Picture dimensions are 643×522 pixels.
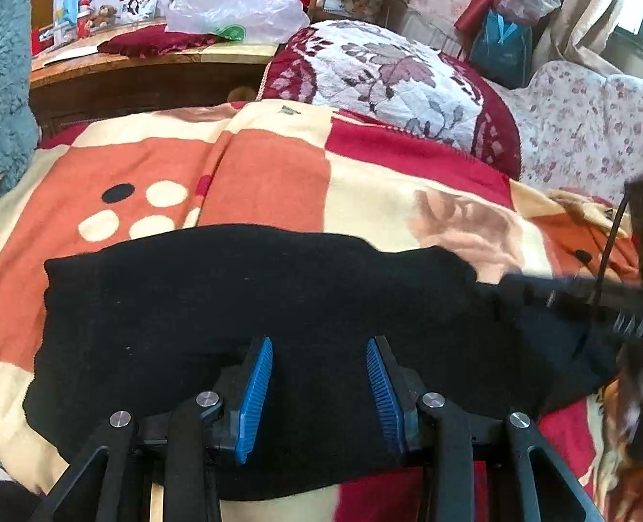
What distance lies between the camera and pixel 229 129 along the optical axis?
277mm

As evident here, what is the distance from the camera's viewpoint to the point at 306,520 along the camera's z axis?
4.18 inches

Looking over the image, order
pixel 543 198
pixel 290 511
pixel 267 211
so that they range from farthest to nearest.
pixel 543 198
pixel 267 211
pixel 290 511

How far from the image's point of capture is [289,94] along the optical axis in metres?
0.41

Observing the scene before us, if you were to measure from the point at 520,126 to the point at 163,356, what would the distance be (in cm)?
73.7

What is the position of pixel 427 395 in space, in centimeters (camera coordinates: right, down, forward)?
(3.1, 3.9, 7.8)

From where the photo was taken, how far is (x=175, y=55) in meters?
0.48

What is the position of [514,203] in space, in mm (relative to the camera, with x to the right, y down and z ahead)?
(309, -95, 402)

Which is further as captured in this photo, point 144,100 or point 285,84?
point 144,100

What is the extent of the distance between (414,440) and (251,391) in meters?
0.05

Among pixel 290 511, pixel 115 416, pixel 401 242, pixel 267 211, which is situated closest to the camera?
pixel 115 416

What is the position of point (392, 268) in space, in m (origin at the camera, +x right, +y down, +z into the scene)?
(0.046, 0.005, 0.188)

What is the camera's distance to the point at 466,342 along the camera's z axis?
167mm

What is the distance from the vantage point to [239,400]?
3.02 inches

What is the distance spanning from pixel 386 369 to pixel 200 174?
0.22 m

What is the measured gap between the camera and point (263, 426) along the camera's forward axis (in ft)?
0.37

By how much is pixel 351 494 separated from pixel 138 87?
2.706 ft

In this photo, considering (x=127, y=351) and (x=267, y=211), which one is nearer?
(x=127, y=351)

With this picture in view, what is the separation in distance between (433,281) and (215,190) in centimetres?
17.5

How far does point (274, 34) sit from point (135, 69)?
34.4cm

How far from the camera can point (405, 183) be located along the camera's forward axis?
28.0 centimetres

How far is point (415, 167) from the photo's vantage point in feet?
1.11

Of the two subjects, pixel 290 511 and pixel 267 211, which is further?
pixel 267 211
